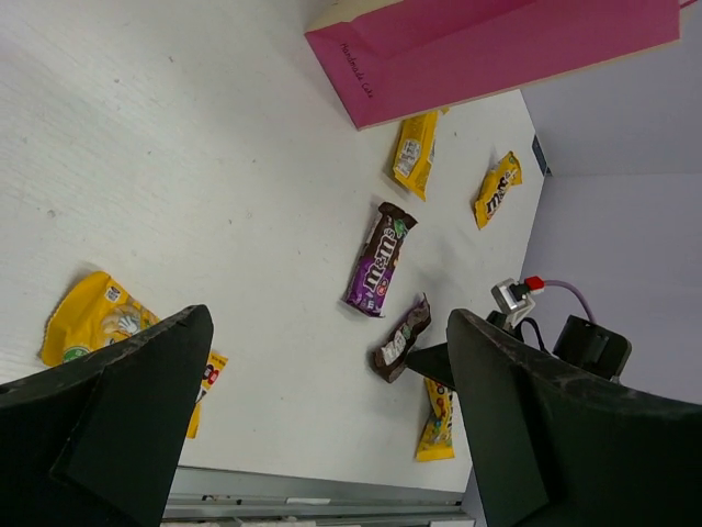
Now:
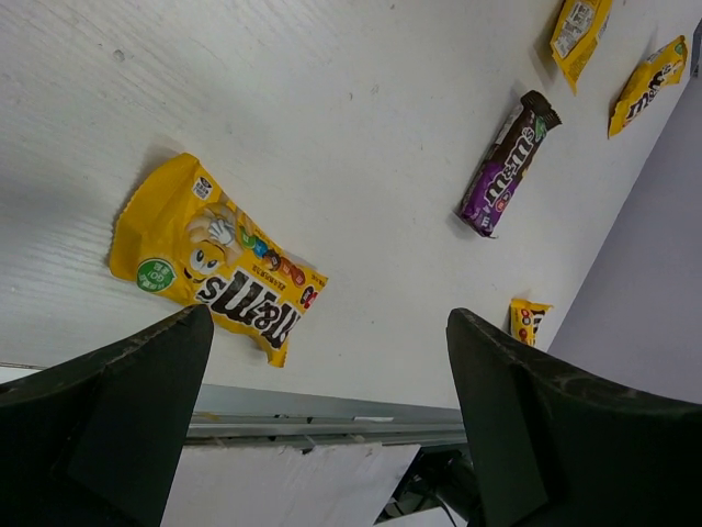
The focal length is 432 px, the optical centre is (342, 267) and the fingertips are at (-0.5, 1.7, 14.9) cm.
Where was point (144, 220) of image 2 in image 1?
[68, 320]
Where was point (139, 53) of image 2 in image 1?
[66, 210]
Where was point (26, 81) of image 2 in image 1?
out of view
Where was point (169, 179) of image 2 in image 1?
[87, 290]
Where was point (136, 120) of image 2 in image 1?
[63, 252]
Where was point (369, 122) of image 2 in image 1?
[248, 238]
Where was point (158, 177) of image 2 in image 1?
[79, 289]
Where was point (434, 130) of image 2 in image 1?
[308, 238]
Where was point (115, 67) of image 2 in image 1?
[49, 221]
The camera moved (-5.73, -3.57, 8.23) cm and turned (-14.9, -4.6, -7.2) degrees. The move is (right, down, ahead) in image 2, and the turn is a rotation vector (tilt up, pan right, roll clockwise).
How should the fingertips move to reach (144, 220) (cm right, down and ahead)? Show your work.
Match in image 1: (68, 320)
Lens distortion: small
Corrected for the turn = (68, 320) rotated by (14.9, 4.6, 7.2) degrees = (114, 176)
Shift in y = 176 - 220 = -44 px
Pixels from centre = 176 - 267 = -91 px
Depth = (focal length · move down - pixels from centre · move ahead) / shift = (432 · (-3.57) - (-91) · 8.23) / (-44) = (-1542.24 - (-748.93)) / (-44) = -793.31 / (-44) = 18.0 cm
Right of the camera = (x - centre x) · depth / focal length = (144 - 342) · 18.0 / 432 = -8.2 cm
Down from the camera = (y - centre y) · depth / focal length = (220 - 267) · 18.0 / 432 = -2.0 cm
From the fingertips = (right, down, depth) - fingertips = (-8.2, -2.0, 18.0) - (-0.5, 1.7, 14.9) = (-7.7, -3.7, 3.1) cm
Would closing now pinch that exact spot? no
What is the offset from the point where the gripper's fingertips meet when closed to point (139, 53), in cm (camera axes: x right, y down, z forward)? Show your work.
Match in image 1: (66, 210)
Lens distortion: small, but there's too little parallax to triangulate reliably
Estimated depth ≈ 16.7 cm
Right of the camera = (x - centre x) · depth / focal length = (139 - 342) · 16.7 / 432 = -7.8 cm
Down from the camera = (y - centre y) · depth / focal length = (53 - 267) · 16.7 / 432 = -8.3 cm
From the fingertips = (right, down, depth) - fingertips = (-7.8, -8.3, 16.7) - (-0.5, 1.7, 14.9) = (-7.3, -10.0, 1.8) cm
Would closing now pinch that exact spot? no
